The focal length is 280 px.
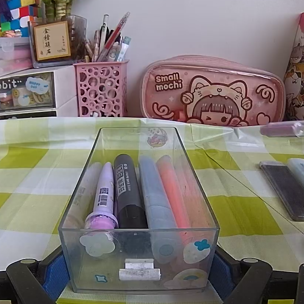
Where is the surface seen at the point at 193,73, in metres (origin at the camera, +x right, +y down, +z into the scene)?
(0.058, -0.110, 0.372)

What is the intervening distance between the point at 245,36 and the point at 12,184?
426 mm

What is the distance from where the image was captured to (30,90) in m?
0.312

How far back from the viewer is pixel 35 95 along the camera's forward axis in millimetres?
315

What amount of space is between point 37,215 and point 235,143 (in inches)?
10.01

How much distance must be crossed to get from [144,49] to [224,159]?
250 millimetres

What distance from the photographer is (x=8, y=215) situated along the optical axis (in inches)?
7.64

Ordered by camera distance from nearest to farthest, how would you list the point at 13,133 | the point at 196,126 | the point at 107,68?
the point at 13,133 < the point at 196,126 < the point at 107,68

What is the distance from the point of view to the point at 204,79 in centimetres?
37.4

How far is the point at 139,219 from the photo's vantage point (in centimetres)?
16.2

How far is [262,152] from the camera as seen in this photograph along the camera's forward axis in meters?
0.333

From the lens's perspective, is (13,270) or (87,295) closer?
(13,270)

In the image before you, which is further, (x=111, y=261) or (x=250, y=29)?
(x=250, y=29)

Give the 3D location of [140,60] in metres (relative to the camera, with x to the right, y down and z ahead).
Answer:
(-0.018, -0.157, 0.454)

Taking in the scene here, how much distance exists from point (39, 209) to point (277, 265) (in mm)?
179

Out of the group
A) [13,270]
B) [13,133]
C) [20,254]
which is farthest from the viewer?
[13,133]

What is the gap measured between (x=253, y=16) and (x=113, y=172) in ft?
1.257

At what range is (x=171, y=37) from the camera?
44.0 centimetres

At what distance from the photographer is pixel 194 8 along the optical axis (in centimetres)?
42.1

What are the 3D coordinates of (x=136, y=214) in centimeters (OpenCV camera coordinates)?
(-1.0, 3.8, 16.5)

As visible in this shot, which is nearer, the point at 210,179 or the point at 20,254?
the point at 20,254

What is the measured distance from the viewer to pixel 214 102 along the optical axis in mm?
387

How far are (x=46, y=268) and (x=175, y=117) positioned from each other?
321mm
